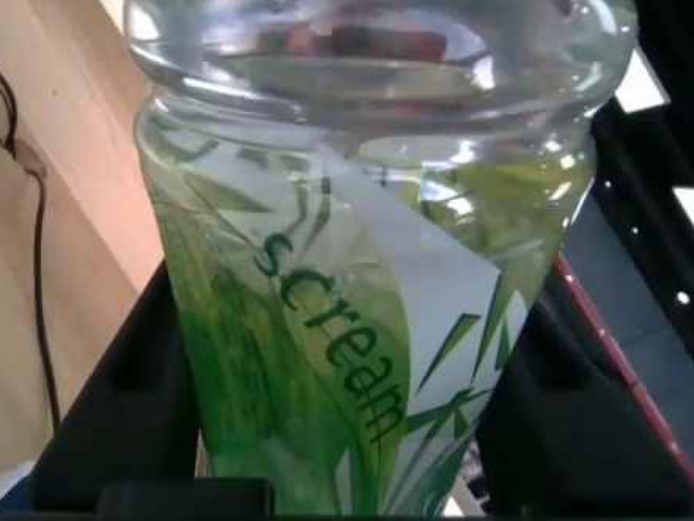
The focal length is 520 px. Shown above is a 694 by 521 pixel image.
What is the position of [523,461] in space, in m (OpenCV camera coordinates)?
(0.026, 0.030, 0.079)

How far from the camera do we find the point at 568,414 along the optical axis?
0.257 ft

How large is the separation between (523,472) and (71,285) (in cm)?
41.6

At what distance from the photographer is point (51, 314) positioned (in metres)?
0.362

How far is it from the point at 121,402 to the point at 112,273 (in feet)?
1.468

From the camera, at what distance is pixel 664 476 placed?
0.070 metres

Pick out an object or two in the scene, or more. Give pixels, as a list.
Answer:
- bottle (365, 273)

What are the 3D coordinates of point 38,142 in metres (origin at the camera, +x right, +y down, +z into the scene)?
(-0.308, -0.118, 0.483)

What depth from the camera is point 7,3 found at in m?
0.465

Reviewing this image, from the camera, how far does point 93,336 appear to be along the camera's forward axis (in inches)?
15.64

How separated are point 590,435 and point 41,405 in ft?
1.080

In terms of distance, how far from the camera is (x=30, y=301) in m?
0.350

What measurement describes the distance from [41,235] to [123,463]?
0.412m

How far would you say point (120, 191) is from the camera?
48.9 cm

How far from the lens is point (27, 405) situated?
0.965ft
